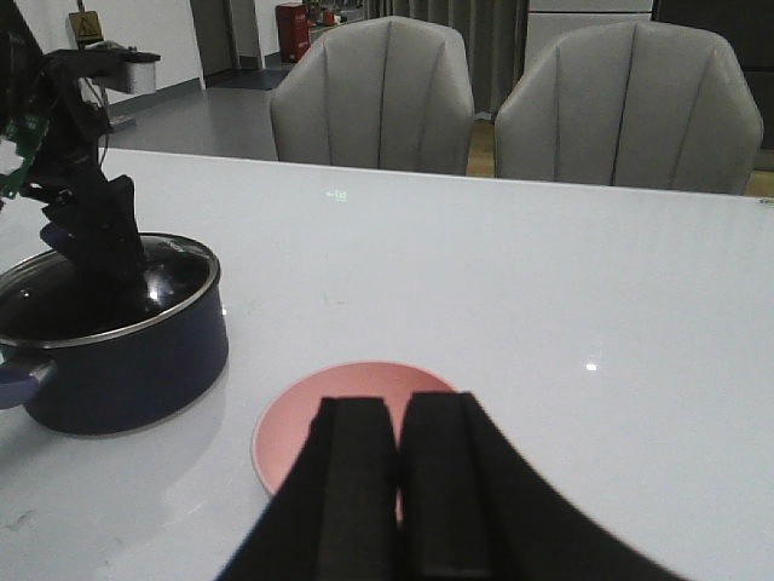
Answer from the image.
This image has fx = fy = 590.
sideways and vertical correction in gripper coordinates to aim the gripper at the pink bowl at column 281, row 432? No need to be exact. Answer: Left 7 cm, down 15 cm
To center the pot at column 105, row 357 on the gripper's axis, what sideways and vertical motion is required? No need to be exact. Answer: Left 19 cm, down 12 cm
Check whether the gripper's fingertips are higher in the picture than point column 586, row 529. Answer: Yes
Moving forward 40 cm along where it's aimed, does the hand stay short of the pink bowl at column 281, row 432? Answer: No
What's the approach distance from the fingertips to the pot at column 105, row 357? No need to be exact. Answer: 26 cm
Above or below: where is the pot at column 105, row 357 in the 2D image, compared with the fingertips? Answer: Above
